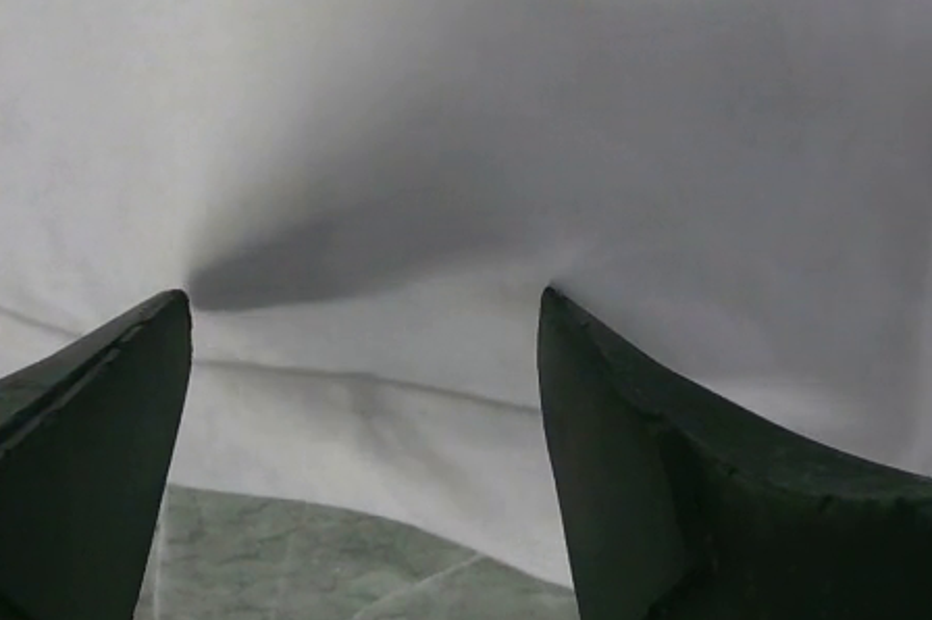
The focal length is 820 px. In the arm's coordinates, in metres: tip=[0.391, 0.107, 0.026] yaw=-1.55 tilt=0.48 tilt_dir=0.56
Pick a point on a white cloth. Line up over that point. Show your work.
White cloth: pixel (356, 28)
Going straight down, the gripper lands at: (378, 279)
Error right in the picture ~ -0.003 m
Error up in the picture ~ 0.049 m
Picture right, in the arm's axes = (cos(yaw), sin(yaw)) = (cos(-1.55), sin(-1.55)) = (0.021, -1.000)
Picture up, in the arm's axes = (-sin(yaw), cos(yaw)) = (1.000, 0.021)
Move = error right * picture right + error up * picture up = -0.003 * (0.021, -1.000) + 0.049 * (1.000, 0.021) = (0.049, 0.004) m
Goal = tip + move = (0.391, 0.107) + (0.049, 0.004) = (0.440, 0.111) m
Length of the move = sqrt(0.049**2 + 0.004**2) = 0.049 m
Lined up before moving (within 0.02 m)? 0.049 >= 0.02, so no
